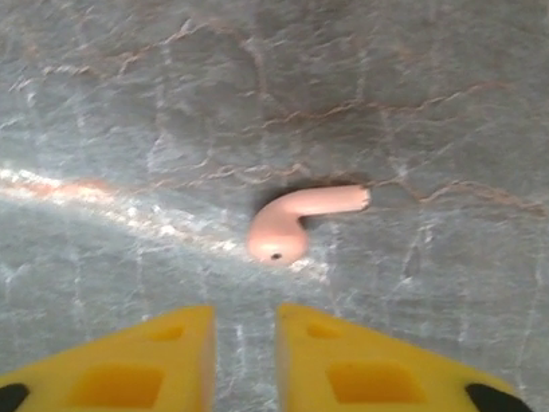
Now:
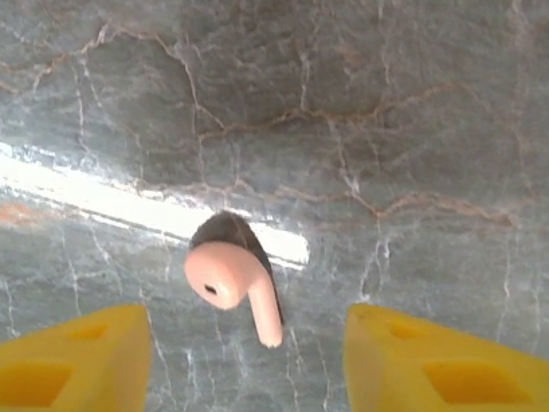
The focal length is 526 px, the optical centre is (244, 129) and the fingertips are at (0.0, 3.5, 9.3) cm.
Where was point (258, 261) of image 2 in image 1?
[311, 241]
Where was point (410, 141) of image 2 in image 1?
[453, 133]
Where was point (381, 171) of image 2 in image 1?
[427, 159]
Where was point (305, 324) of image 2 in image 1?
[350, 304]
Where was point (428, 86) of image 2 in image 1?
[472, 83]
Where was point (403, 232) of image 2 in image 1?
[444, 218]
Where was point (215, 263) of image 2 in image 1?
[271, 242]
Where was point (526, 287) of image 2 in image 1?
out of view
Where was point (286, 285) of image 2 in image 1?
[334, 265]
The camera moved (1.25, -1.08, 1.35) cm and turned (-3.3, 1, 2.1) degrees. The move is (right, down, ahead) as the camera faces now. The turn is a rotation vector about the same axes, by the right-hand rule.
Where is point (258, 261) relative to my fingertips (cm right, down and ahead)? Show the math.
Same point in image 1: (311, 241)
Lens distortion: small
Corrected for the turn = (311, 241) rotated by (3.3, -1, -2.1) degrees = (305, 207)
Parallax in y = 207 - 261 = -54 px
Pixels from centre = 207 - 129 = 78 px
Depth = (focal length · move down - pixels from centre · move ahead) / parallax = (526 · (-1.08) - 78 · 1.35) / (-54) = (-568.08 - 105.3) / (-54) = -673.38 / (-54) = 12.5 cm
Right of the camera = (x - centre x) · depth / focal length = (258 - 244) · 12.5 / 526 = 0.3 cm
Down from the camera = (y - centre y) · depth / focal length = (261 - 129) · 12.5 / 526 = 3.1 cm
Offset = (right, down, depth) - fingertips = (0.3, 3.1, 12.5) - (0.0, 3.5, 9.3) = (0.3, -0.4, 3.2) cm
Between the fingers? no
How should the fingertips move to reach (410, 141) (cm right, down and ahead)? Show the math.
Same point in image 1: (453, 133)
Lens distortion: small
Corrected for the turn = (453, 133) rotated by (3.3, -1, -2.1) degrees = (442, 95)
Parallax in y = 95 - 141 = -46 px
Pixels from centre = 95 - 129 = -34 px
Depth = (focal length · move down - pixels from centre · move ahead) / parallax = (526 · (-1.08) - (-34) · 1.35) / (-46) = (-568.08 - (-45.9)) / (-46) = -522.18 / (-46) = 11.4 cm
Right of the camera = (x - centre x) · depth / focal length = (410 - 244) · 11.4 / 526 = 3.6 cm
Down from the camera = (y - centre y) · depth / focal length = (141 - 129) · 11.4 / 526 = 0.3 cm
Offset = (right, down, depth) - fingertips = (3.6, 0.3, 11.4) - (0.0, 3.5, 9.3) = (3.6, -3.2, 2.1) cm
Between the fingers? no
